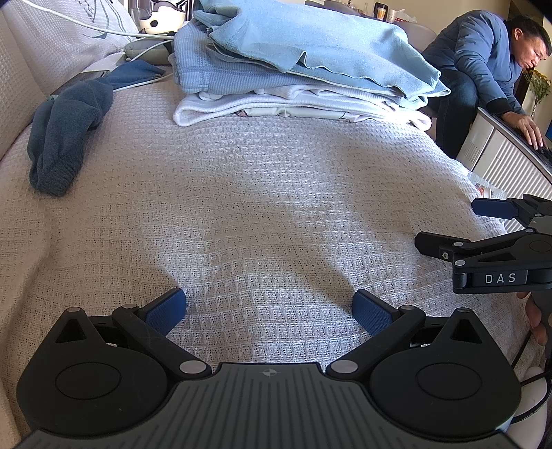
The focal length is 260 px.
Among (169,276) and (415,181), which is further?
(415,181)

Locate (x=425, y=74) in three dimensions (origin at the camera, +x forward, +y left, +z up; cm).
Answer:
(21.1, -17.7, 17.5)

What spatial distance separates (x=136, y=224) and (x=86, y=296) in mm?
61

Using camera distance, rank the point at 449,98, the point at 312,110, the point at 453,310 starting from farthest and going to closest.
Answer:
the point at 449,98, the point at 312,110, the point at 453,310

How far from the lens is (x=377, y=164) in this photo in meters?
0.226

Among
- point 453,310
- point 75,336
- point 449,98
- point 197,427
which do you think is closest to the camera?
point 197,427

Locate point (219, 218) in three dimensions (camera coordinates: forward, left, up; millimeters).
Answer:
(171, 32, 8)

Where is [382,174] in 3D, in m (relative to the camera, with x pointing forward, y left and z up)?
(0.218, -0.106, 0.051)

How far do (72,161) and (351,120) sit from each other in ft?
0.968

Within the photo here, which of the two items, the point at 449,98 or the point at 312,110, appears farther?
the point at 449,98

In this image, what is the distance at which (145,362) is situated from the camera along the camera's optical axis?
0.057m

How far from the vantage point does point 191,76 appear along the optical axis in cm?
20.4

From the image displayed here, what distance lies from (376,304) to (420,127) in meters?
0.309

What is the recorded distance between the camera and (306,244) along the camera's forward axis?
165 mm

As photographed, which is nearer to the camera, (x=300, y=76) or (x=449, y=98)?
(x=300, y=76)

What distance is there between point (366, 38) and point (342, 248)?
0.289 metres

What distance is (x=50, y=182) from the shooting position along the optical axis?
157 millimetres

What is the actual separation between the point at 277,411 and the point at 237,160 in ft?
0.619

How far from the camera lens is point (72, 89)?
20.6 centimetres

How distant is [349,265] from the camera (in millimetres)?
159

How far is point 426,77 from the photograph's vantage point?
0.690 ft

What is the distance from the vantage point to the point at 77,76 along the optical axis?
0.335 m

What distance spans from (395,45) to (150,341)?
1.247 ft
